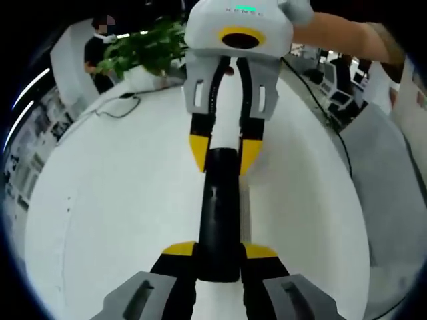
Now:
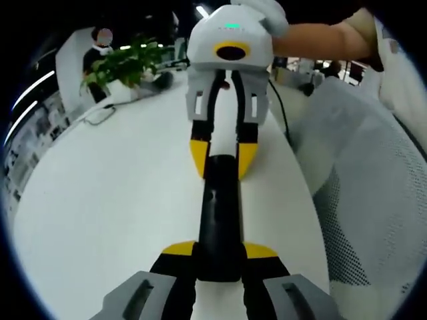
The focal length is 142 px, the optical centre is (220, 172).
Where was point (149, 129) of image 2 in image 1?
hidden
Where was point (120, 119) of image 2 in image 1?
[155, 111]
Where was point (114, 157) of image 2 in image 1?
[181, 161]
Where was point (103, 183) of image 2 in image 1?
[184, 198]
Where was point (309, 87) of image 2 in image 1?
[317, 74]
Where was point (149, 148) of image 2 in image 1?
hidden
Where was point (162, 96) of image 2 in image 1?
hidden
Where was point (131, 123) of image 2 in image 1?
[177, 117]
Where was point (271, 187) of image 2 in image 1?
[338, 191]
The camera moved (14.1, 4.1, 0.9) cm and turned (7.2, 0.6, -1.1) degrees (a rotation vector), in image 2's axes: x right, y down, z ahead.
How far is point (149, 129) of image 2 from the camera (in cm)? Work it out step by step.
Match in image 1: hidden, so can't triangulate
Depth ≈ 27.9 cm
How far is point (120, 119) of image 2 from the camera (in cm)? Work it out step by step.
Match in image 1: (155, 111)
Lens distortion: too large to triangulate
Depth ≈ 34.8 cm
